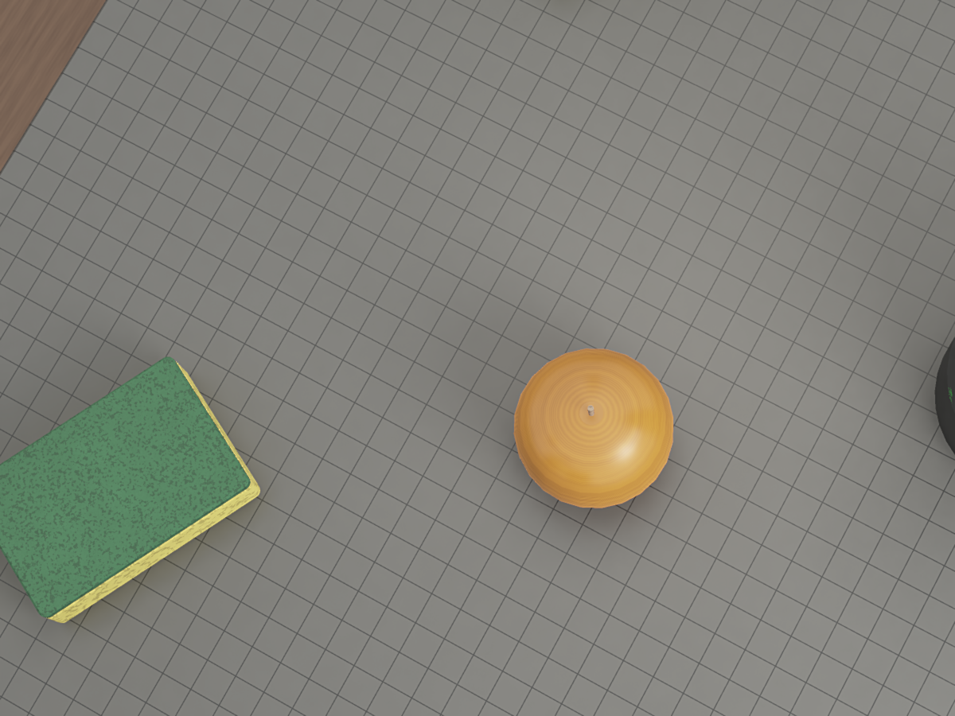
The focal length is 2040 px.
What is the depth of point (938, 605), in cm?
87.2
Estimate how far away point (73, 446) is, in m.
0.89
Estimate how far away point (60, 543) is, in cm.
88.2
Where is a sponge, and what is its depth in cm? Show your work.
Pixel: (117, 490)
Edges: (7, 559), (218, 422)
Span in pixels = sqrt((218 - 7)^2 + (559 - 422)^2) = 252 px
True span ≈ 10.8 cm
Distance from the camera = focal length * true span / span in pixels = 2040 * 10.8 / 252 = 87.4 cm
